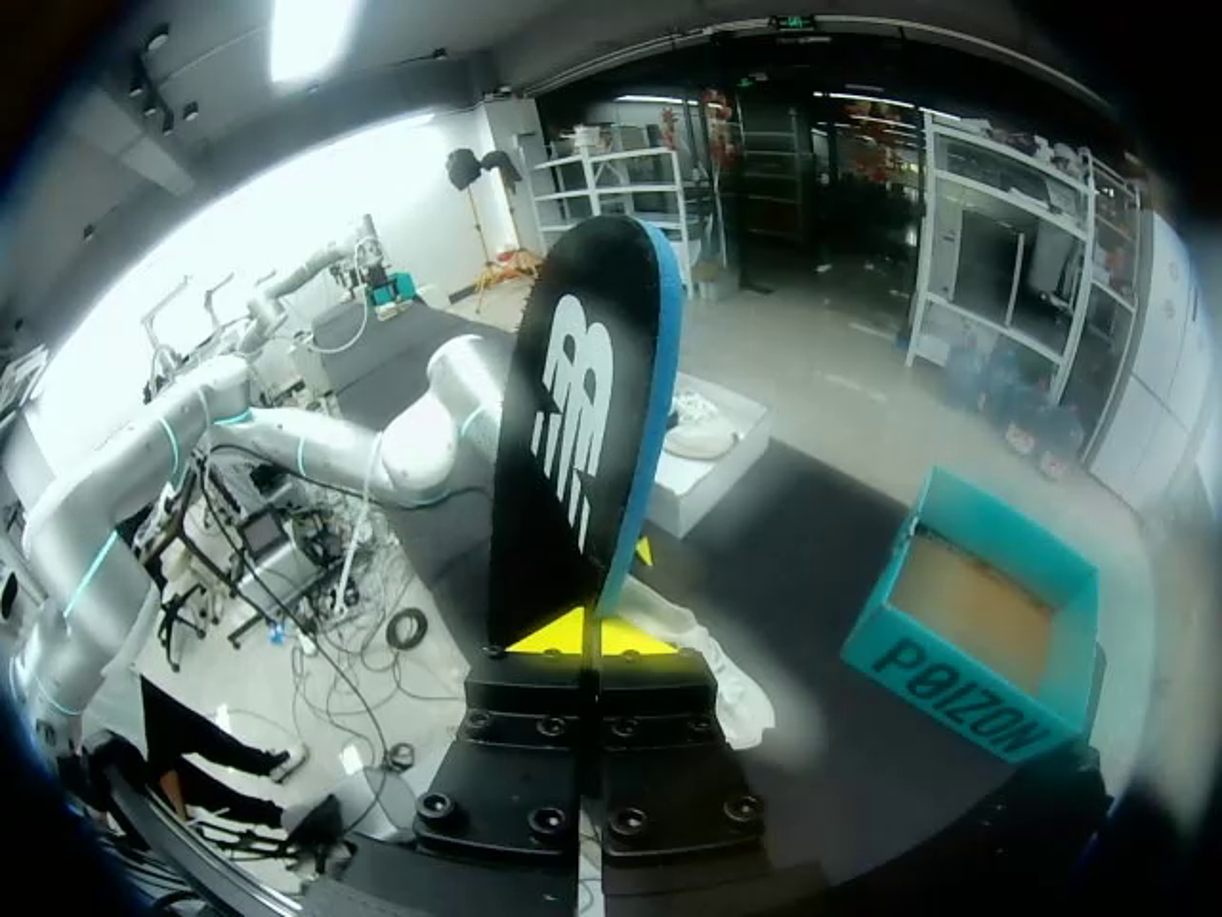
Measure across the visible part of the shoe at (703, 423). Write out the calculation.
True span ≈ 12.0 cm
Endpoints: (695, 460), (709, 400)
Span in pixels = sqrt((709 - 695)^2 + (460 - 400)^2) = 62 px
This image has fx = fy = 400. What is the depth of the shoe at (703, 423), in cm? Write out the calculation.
Distance = focal length * true span / span in pixels = 400 * 12.0 / 62 = 77.4 cm
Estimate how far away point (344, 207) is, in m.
2.960
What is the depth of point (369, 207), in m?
3.161
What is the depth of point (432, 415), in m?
0.461
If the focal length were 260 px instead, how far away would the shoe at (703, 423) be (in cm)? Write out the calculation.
Distance = focal length * true span / span in pixels = 260 * 12.0 / 62 = 50.3 cm
